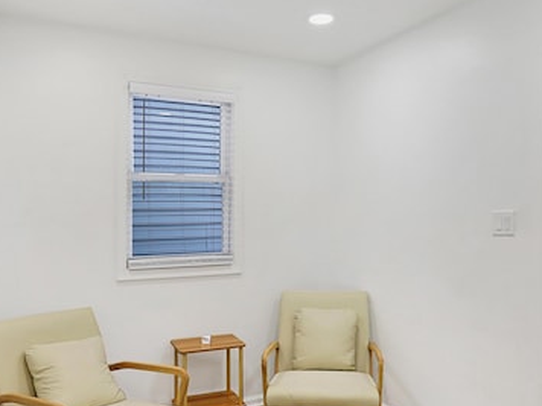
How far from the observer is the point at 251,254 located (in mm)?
3775

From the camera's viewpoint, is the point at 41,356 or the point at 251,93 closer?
the point at 41,356

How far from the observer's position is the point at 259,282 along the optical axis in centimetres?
379

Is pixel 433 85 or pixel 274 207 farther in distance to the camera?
pixel 274 207

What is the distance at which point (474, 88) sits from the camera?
2.84 metres

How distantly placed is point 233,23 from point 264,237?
1.52 metres

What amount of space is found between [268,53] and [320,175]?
1.01 metres

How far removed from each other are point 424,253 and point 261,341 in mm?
1386

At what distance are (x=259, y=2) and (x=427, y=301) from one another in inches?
80.5

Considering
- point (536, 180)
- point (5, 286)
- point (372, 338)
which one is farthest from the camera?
point (372, 338)

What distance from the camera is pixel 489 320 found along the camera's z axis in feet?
8.94

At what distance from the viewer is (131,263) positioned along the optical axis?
11.1ft

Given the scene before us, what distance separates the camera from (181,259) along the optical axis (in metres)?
3.55

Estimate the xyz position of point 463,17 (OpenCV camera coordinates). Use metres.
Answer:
(1.10, -1.06, 2.91)

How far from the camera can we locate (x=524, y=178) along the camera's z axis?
2556mm

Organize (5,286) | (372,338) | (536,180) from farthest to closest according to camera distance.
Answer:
(372,338) > (5,286) > (536,180)

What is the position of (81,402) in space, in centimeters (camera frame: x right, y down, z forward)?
(-96, 102, 260)

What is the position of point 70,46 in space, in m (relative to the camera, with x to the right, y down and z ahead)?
(-1.25, -0.98, 3.24)

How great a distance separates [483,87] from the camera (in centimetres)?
278

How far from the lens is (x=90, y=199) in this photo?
10.7ft

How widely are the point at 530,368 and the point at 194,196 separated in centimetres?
234

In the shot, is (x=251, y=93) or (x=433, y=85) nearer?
(x=433, y=85)

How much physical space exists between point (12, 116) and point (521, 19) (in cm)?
286
